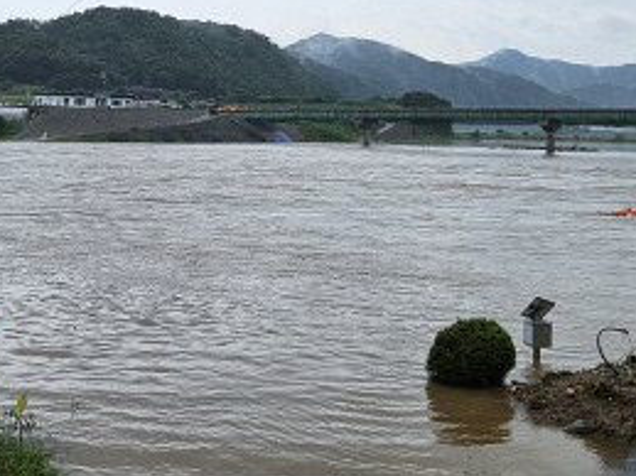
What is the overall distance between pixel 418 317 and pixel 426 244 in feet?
50.1

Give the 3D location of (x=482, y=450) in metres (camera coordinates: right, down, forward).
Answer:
(2.04, 2.62, 13.29)

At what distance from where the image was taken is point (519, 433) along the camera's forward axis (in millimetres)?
13998

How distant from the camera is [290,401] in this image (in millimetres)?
15588

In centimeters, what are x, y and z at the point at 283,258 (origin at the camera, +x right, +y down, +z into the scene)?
(-113, 63, 3307)

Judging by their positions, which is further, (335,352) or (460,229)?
(460,229)

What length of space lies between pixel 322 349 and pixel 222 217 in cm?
2926

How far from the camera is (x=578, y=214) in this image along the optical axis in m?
52.4

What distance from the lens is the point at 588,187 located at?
248ft

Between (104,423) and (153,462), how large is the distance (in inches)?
70.3

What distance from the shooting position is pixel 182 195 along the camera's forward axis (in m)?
61.2

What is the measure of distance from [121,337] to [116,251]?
48.0 feet

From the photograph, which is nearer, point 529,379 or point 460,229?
point 529,379

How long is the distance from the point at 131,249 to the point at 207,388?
63.9 ft

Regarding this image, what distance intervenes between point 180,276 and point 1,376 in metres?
12.5

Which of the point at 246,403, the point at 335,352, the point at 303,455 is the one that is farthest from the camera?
the point at 335,352

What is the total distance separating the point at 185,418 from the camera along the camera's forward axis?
14493 mm

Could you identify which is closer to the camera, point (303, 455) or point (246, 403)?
point (303, 455)

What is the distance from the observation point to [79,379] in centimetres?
1637

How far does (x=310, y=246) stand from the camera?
3664 centimetres

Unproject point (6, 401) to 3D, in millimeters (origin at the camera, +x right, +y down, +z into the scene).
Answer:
(-4544, 2352, 14952)

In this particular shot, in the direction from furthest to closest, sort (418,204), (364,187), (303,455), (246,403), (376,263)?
(364,187), (418,204), (376,263), (246,403), (303,455)

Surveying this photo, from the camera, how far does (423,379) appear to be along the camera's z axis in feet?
55.4
